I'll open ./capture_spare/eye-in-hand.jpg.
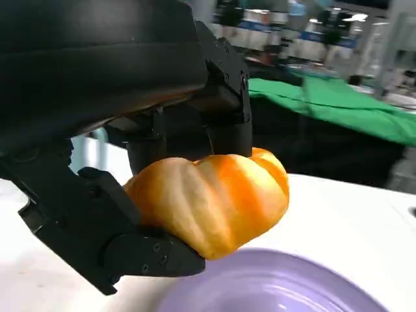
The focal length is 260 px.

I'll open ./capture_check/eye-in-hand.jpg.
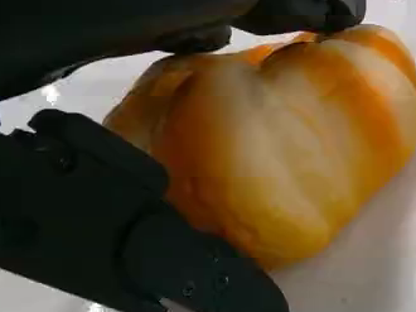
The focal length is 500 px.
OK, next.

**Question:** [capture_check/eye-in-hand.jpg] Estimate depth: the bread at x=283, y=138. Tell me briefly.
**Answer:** It's 126 millimetres away.

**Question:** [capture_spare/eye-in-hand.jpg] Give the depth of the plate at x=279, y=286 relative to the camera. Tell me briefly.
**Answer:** I'd estimate 232 millimetres.

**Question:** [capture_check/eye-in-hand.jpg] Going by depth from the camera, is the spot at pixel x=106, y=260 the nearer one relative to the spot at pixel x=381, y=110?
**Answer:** yes

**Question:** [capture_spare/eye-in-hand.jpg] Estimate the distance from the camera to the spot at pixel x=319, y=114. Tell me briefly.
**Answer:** It's about 647 millimetres away.

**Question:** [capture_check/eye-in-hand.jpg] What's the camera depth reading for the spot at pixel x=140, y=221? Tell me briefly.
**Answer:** I'd estimate 94 millimetres.

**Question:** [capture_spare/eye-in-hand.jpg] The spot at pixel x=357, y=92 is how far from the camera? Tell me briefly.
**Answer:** That's 993 millimetres.

